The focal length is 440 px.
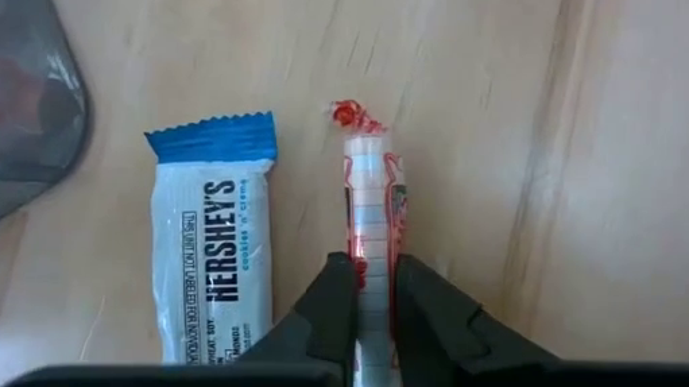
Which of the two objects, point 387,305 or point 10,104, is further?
point 10,104

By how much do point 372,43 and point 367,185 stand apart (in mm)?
39

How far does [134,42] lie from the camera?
0.411ft

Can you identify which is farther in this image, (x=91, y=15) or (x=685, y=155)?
(x=91, y=15)

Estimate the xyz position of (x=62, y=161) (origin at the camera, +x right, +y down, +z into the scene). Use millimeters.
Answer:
(-82, -9, 124)

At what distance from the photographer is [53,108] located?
12.2cm

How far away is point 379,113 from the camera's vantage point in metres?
0.11

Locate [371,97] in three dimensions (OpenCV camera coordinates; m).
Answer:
(0.007, -0.024, 0.112)

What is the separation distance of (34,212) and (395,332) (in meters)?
0.11

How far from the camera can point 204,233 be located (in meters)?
0.10

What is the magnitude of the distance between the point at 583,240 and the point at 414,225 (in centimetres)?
3.8

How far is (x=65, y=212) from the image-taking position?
12.6cm

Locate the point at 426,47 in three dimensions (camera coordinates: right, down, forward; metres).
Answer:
(0.021, -0.037, 0.111)

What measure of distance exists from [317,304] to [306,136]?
51 mm

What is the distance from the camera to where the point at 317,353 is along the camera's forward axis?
0.06 m

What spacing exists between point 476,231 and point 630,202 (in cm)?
3.4

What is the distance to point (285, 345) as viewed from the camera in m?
0.06

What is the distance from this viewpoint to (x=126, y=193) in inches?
4.83

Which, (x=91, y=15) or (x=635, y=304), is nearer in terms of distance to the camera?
(x=635, y=304)

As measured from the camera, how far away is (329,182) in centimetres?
11.3

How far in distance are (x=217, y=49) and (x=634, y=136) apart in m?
0.11
